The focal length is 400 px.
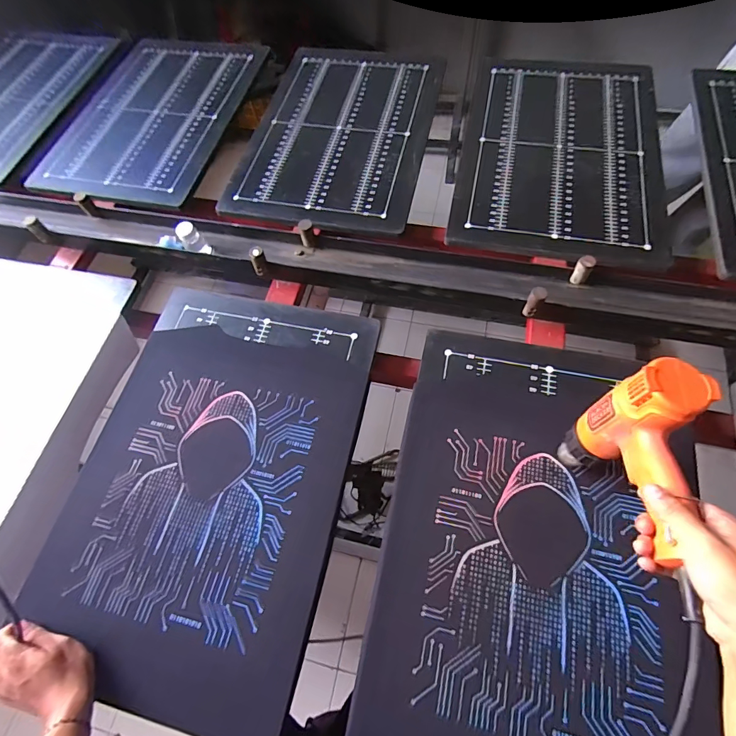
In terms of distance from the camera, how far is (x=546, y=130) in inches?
35.01

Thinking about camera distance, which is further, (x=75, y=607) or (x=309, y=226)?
(x=309, y=226)

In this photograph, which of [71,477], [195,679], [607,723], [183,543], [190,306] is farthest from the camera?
[190,306]

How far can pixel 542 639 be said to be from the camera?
49.3 cm

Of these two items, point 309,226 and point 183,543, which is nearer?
point 183,543

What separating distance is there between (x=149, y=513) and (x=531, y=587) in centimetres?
54.3

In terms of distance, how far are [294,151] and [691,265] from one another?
84.4 cm

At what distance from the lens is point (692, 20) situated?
171.5cm

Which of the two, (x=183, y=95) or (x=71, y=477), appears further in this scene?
(x=183, y=95)

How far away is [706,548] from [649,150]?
87.0 centimetres

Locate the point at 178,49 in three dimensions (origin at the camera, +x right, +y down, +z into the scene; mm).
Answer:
(-534, -900, 1131)

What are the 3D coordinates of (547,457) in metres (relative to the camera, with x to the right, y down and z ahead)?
(0.262, 0.130, 0.584)

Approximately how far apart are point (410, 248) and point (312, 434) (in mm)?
408

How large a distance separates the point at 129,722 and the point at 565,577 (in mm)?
1527

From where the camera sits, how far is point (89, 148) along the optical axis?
97.0 cm

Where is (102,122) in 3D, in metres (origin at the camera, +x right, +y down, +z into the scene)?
(-0.667, -0.618, 1.008)

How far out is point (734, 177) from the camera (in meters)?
0.80

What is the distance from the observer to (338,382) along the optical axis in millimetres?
648

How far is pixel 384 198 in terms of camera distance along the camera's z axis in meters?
0.84

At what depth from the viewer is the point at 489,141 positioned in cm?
88.9

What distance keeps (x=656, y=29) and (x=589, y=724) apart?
8.333 ft

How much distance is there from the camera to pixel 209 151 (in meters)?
0.97

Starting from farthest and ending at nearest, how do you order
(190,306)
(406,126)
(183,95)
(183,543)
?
(183,95) > (406,126) > (190,306) > (183,543)
